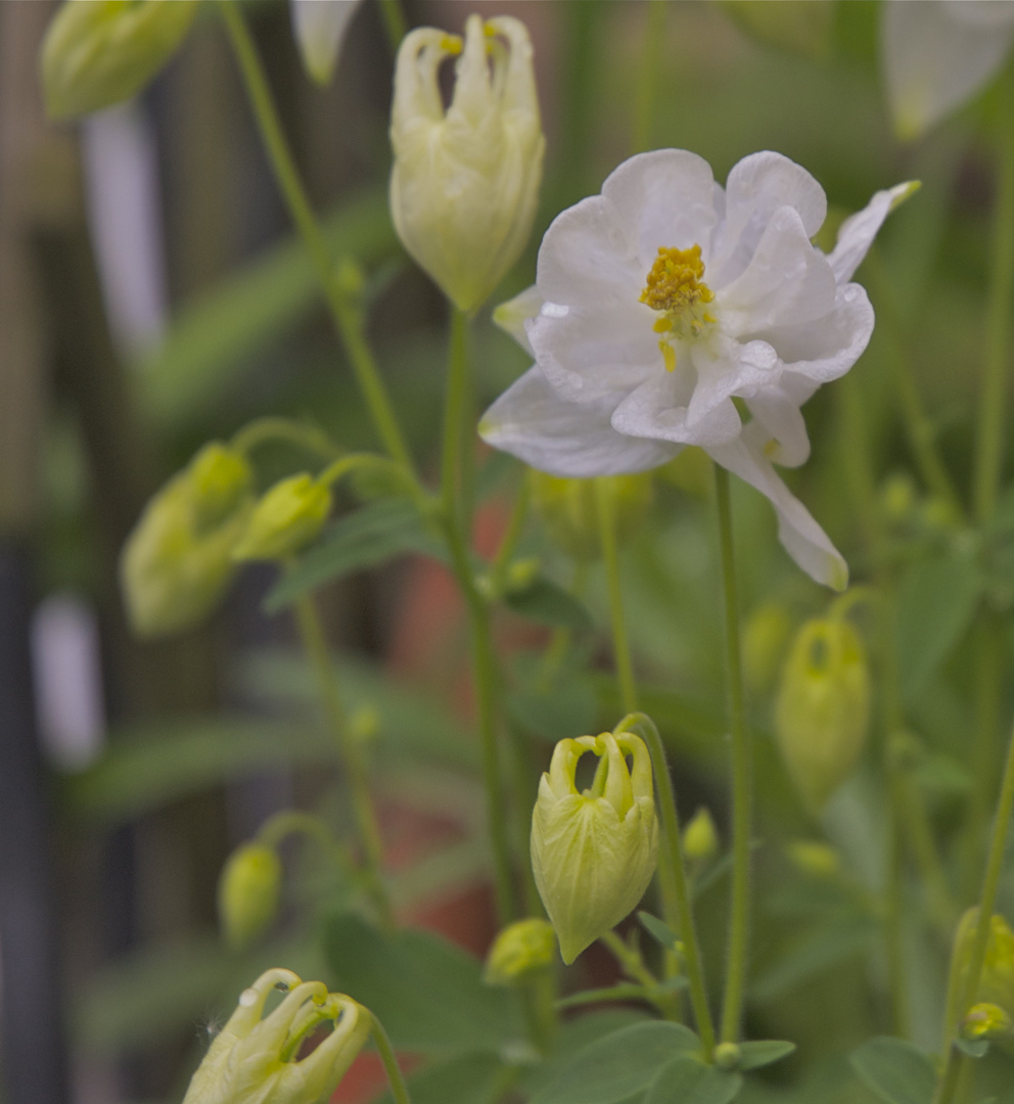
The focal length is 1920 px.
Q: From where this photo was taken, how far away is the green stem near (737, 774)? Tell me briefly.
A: I'd estimate 206 mm.
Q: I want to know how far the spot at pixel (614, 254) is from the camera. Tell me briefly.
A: Maybe 210 mm.
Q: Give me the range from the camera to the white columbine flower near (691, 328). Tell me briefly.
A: Close to 214 mm.
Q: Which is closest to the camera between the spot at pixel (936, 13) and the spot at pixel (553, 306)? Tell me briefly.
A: The spot at pixel (553, 306) is the nearer one.
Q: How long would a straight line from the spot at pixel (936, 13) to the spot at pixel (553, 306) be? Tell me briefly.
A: ~102 mm
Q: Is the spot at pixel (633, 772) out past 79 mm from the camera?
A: Yep
